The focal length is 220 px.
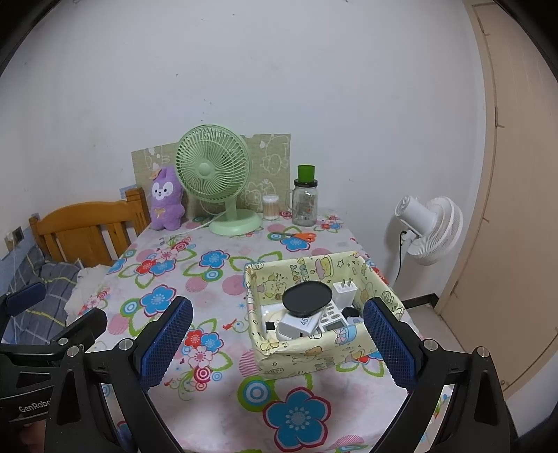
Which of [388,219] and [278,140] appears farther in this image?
[388,219]

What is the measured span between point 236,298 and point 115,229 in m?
0.70

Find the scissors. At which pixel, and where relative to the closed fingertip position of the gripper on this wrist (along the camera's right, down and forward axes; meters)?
(301,236), offset (0.068, -0.043, 0.487)

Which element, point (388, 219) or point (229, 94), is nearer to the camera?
point (229, 94)

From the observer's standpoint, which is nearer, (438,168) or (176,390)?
(176,390)

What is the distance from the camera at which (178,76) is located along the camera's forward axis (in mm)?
520

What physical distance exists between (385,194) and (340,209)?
0.21 metres

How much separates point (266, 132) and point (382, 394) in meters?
0.75

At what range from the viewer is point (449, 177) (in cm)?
76.0

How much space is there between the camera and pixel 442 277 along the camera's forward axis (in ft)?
3.55

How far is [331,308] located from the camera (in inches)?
13.03

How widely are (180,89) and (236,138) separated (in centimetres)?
36.2

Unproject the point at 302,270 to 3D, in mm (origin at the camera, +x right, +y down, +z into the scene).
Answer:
(42, 52, 350)

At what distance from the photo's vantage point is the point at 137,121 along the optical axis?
1.875 feet

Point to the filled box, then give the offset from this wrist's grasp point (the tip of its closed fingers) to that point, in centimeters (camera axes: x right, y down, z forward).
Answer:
(314,352), offset (4.0, 9.0, 8.3)

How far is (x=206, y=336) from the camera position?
0.32 m

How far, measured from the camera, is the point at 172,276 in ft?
1.49

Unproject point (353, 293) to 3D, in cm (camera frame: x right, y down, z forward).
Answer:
(12.8, 9.3, 34.1)

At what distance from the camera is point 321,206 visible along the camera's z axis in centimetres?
79.9
